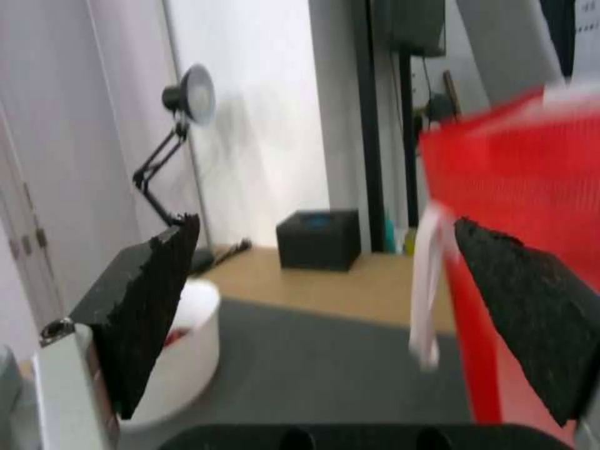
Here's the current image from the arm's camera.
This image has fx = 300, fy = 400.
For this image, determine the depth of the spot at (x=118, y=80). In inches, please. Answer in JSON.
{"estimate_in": 48.2}
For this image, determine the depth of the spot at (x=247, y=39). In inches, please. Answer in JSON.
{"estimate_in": 35.7}
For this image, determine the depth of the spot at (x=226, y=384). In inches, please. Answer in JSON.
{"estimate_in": 20.9}
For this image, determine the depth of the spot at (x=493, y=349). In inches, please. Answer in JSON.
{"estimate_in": 7.6}
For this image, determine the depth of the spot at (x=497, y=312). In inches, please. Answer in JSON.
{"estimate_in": 3.9}
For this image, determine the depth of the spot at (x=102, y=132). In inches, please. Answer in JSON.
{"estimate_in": 48.6}
